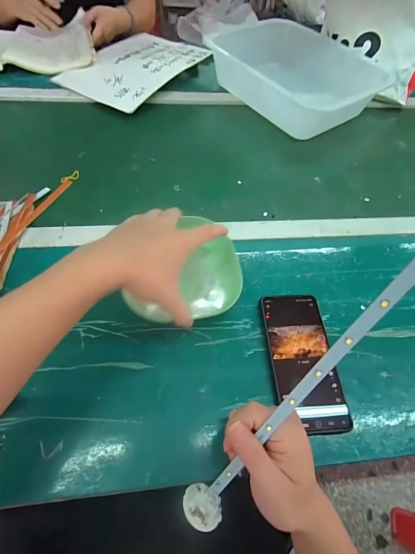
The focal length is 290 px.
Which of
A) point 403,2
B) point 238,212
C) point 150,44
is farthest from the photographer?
point 150,44

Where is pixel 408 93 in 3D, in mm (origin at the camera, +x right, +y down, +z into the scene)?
(528, -482, 771)

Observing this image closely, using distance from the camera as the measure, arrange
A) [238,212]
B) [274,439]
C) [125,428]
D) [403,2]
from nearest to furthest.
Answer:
[274,439] < [125,428] < [238,212] < [403,2]

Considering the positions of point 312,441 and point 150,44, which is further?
point 150,44

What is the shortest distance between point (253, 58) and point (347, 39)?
23.1 centimetres

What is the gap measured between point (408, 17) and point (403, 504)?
135.7 centimetres

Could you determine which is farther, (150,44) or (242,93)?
(150,44)

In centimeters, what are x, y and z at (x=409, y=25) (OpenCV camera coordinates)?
(47.0, -58.4, 68.3)

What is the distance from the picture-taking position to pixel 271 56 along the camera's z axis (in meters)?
0.79

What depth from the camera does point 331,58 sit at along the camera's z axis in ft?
2.42

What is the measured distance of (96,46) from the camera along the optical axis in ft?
2.71

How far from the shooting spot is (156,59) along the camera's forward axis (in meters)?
0.77

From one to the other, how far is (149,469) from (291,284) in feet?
0.93

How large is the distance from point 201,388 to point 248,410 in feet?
0.32

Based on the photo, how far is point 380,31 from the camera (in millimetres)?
703

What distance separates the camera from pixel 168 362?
0.35 meters

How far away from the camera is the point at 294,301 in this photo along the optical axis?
15.47 inches

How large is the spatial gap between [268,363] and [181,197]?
32.3 centimetres

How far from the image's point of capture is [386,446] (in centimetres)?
31.7

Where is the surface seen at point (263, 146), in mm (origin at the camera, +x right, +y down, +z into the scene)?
(125, -292, 657)

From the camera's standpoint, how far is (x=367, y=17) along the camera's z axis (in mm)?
691

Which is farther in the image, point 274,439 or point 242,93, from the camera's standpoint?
point 242,93

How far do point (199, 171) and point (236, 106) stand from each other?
0.28 metres
